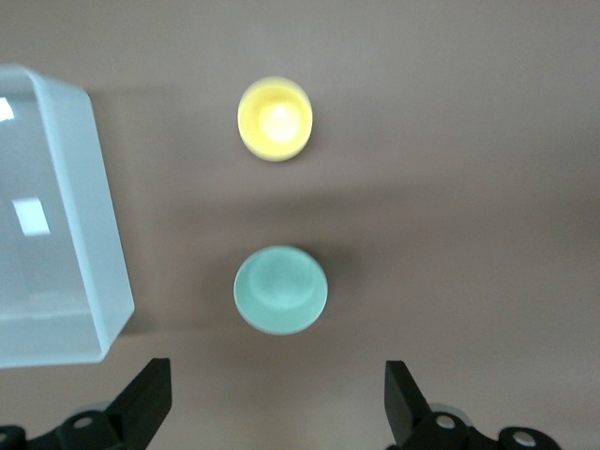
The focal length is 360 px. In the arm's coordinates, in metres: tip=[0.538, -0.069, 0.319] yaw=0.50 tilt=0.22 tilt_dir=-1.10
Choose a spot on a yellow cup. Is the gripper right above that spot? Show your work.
Yellow cup: at (274, 112)
Going straight down, the gripper lands at: (295, 200)
Error right in the image ≈ -0.022 m
Error up in the image ≈ 0.111 m
Image right, in the arm's axes = (cos(yaw), sin(yaw)) = (cos(0.50), sin(0.50)) = (0.878, 0.479)
Image up, in the arm's axes = (-sin(yaw), cos(yaw)) = (-0.479, 0.878)
Move = error right * image right + error up * image up = -0.022 * (0.878, 0.479) + 0.111 * (-0.479, 0.878) = (-0.072, 0.087) m
Target = tip + move = (0.538, -0.069) + (-0.072, 0.087) = (0.466, 0.018) m
Distance to move = sqrt((-0.072)^2 + 0.087^2) = 0.113 m
Lined up (within 0.02 m)? 0.113 >= 0.02, so no
